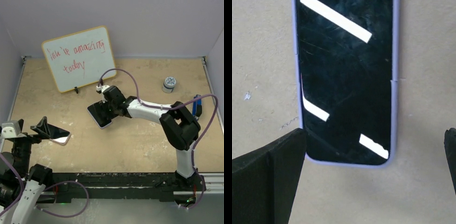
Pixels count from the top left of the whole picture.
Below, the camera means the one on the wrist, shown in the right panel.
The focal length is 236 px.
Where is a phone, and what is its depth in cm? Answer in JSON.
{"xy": [347, 67], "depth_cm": 17.0}
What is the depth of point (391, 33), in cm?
16.0
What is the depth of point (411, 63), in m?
0.171
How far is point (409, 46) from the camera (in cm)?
16.9
